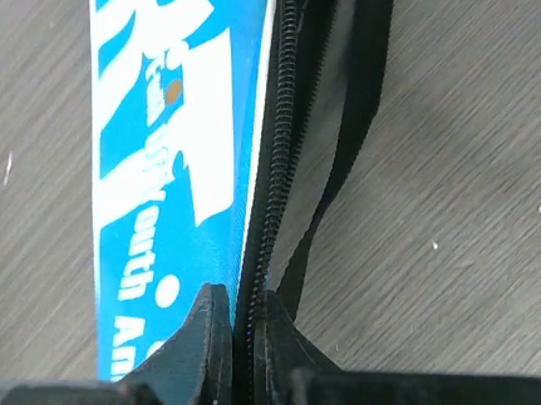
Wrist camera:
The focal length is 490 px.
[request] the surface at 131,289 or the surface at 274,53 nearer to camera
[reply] The surface at 274,53 is closer.
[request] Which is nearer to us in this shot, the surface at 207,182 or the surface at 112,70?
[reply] The surface at 207,182 is closer to the camera.
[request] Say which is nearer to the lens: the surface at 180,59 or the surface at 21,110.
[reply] The surface at 180,59, by the look of it.
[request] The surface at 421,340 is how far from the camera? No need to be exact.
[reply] The surface at 421,340 sits about 23 centimetres away.
